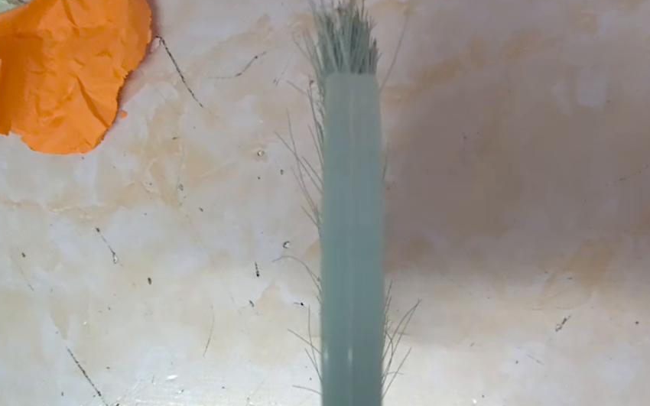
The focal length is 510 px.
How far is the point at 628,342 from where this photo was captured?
0.21 metres

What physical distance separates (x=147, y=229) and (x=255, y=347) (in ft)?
0.23

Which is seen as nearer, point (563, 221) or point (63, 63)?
point (563, 221)

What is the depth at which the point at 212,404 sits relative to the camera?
0.23 meters

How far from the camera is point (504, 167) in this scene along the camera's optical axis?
22.1cm

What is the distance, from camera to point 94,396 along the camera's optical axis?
23.9 cm

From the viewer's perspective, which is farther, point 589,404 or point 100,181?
point 100,181

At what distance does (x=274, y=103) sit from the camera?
0.24m

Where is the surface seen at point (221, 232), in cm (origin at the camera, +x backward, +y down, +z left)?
(-23.5, 1.4, 4.6)

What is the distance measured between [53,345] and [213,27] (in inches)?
6.14

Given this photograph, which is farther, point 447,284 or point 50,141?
point 50,141

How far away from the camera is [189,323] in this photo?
0.771 ft

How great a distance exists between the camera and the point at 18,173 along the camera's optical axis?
0.817ft

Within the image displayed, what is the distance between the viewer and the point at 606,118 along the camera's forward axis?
0.22 meters

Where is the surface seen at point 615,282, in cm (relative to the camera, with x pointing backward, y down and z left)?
(-21.3, 3.3, -12.5)

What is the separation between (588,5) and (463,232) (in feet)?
0.33

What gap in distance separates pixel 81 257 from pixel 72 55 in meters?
0.08

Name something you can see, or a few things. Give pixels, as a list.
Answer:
- brush (352, 277)
